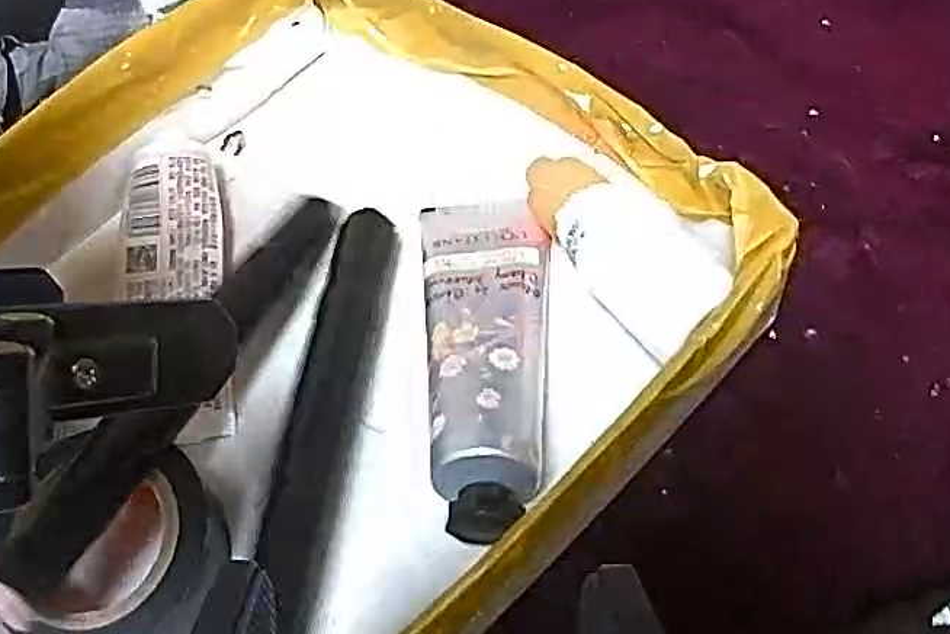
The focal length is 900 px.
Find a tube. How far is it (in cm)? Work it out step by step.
Position in the image: (485, 255)
Edge pixels: (429, 375), (544, 371)
Apparent span = sqrt((544 - 429)^2 + (375 - 371)^2) = 115 px
Actual span: about 2.7 cm
Distance from the camera = focal length * actual span / apparent span = 900 * 2.7 / 115 = 21.1 cm
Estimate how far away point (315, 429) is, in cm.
20.8
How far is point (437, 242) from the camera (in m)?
0.24
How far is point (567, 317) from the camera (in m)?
0.23
